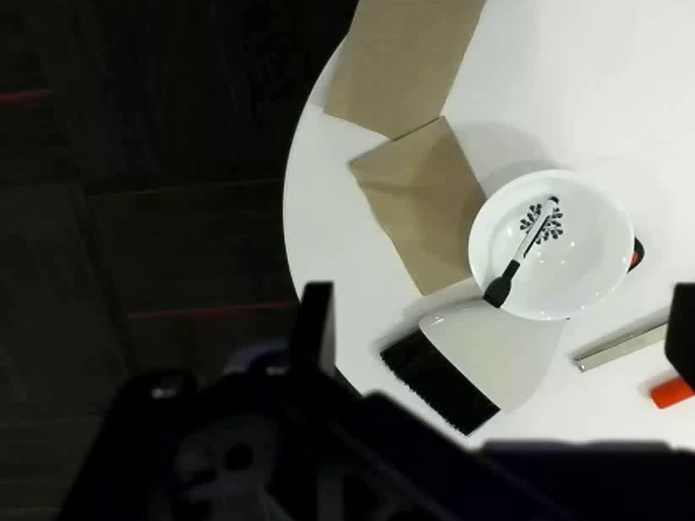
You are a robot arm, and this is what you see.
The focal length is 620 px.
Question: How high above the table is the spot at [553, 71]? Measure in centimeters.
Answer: 0.0

